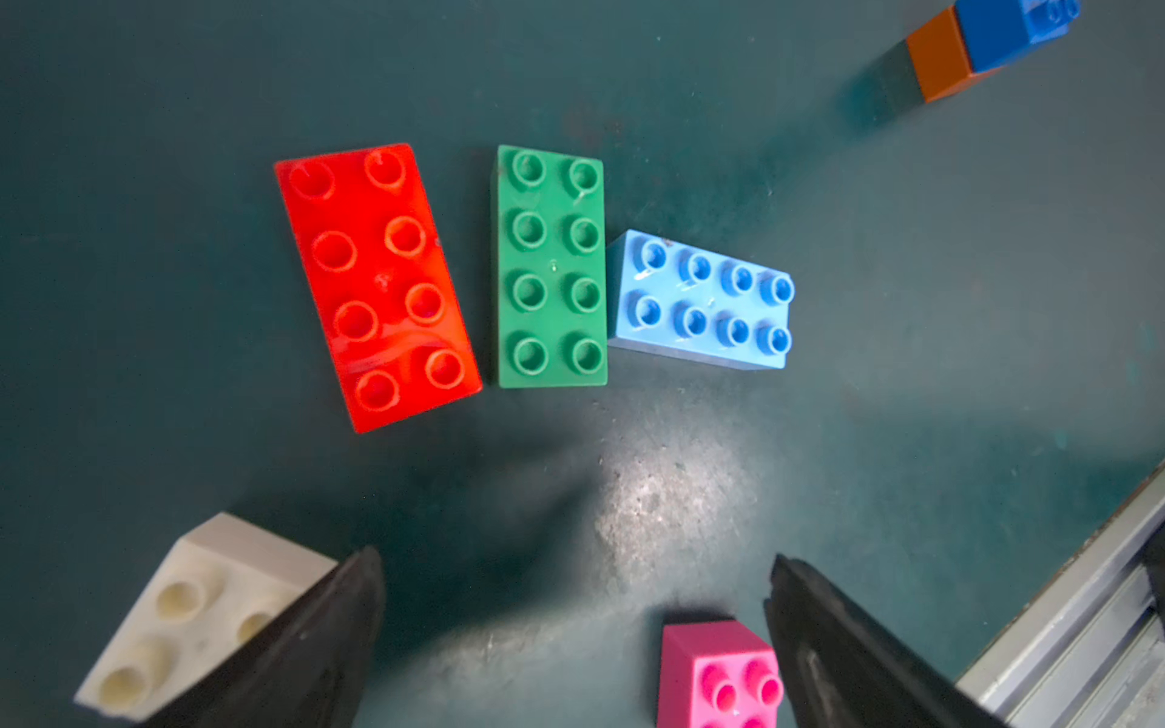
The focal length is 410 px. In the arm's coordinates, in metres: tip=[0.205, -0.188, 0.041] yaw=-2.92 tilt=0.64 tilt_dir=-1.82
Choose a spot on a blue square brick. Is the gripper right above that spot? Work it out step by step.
Blue square brick: pixel (693, 304)
Spot straight below the gripper: (544, 539)
Gap right in the image ~ 0.042 m
Gap up in the image ~ 0.067 m
Image right, in the arm's axes = (cos(yaw), sin(yaw)) = (cos(-2.92), sin(-2.92)) = (-0.976, -0.220)
Image up, in the arm's axes = (-sin(yaw), cos(yaw)) = (0.220, -0.976)
Move = gap right * image right + gap up * image up = 0.042 * (-0.976, -0.220) + 0.067 * (0.220, -0.976) = (-0.026, -0.075) m
Target = tip + move = (0.205, -0.188) + (-0.026, -0.075) = (0.179, -0.263) m
Distance to move = sqrt((-0.026)**2 + (-0.075)**2) = 0.079 m
Lined up (within 0.02 m)? 0.079 >= 0.02, so no
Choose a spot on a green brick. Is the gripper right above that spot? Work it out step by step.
Green brick: pixel (548, 188)
Spot straight below the gripper: (544, 539)
Gap right in the image ~ -0.004 m
Gap up in the image ~ 0.095 m
Image right, in the arm's axes = (cos(yaw), sin(yaw)) = (cos(-2.92), sin(-2.92)) = (-0.976, -0.220)
Image up, in the arm's axes = (-sin(yaw), cos(yaw)) = (0.220, -0.976)
Move = gap right * image right + gap up * image up = -0.004 * (-0.976, -0.220) + 0.095 * (0.220, -0.976) = (0.025, -0.092) m
Target = tip + move = (0.205, -0.188) + (0.025, -0.092) = (0.230, -0.280) m
Distance to move = sqrt(0.025**2 + (-0.092)**2) = 0.095 m
Lined up (within 0.02 m)? 0.095 >= 0.02, so no
